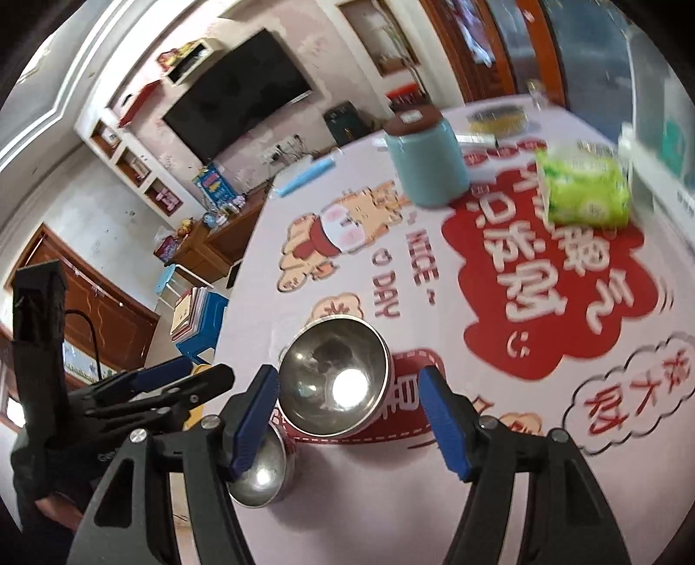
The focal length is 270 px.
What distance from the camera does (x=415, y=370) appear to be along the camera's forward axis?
27.0 cm

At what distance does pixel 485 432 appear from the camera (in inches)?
2.82

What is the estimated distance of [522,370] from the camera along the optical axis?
0.212 metres

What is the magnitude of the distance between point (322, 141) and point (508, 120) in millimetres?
1714

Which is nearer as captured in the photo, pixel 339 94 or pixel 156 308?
pixel 339 94

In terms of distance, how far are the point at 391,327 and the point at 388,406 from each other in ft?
0.306

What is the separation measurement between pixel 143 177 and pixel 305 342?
2656 millimetres

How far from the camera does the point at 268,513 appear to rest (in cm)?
24.3

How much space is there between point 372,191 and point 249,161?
1.895 metres

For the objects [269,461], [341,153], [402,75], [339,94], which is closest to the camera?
[269,461]

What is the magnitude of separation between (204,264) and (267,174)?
962 millimetres

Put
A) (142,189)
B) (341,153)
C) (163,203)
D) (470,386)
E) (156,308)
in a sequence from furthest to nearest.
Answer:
1. (156,308)
2. (163,203)
3. (142,189)
4. (341,153)
5. (470,386)

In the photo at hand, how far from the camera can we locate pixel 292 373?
269mm

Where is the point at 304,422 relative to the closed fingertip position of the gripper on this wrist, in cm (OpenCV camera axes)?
(-4.3, 8.0, 10.1)

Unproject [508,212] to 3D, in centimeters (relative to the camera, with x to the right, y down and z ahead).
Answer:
(22.4, -12.2, 31.0)

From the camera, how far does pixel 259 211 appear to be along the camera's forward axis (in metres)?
1.868

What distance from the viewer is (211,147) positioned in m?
1.680

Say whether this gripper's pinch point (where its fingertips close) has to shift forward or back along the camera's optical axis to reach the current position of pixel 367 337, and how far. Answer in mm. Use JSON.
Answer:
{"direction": "forward", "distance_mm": 122}

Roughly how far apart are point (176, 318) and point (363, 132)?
1553mm

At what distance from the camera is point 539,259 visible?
0.840ft

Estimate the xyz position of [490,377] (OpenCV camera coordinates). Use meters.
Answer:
(0.138, 0.076, 0.225)

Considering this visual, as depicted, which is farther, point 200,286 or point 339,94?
point 200,286

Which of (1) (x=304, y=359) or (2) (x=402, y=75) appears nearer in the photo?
(1) (x=304, y=359)

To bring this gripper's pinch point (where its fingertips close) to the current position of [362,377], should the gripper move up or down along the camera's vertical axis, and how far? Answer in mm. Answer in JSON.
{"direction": "down", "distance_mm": 42}

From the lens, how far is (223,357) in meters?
0.442

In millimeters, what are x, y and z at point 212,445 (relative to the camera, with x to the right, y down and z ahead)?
(-44, 47, 68)

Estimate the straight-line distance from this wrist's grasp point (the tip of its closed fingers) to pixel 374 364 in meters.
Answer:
0.120
